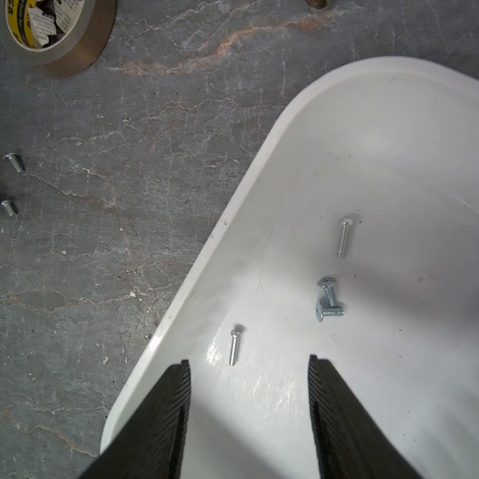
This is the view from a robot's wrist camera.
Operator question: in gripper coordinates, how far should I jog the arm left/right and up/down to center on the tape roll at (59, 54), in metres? 0.149 m left; 0.110 m up
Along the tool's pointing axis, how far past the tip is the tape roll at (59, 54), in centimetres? 17.9 cm
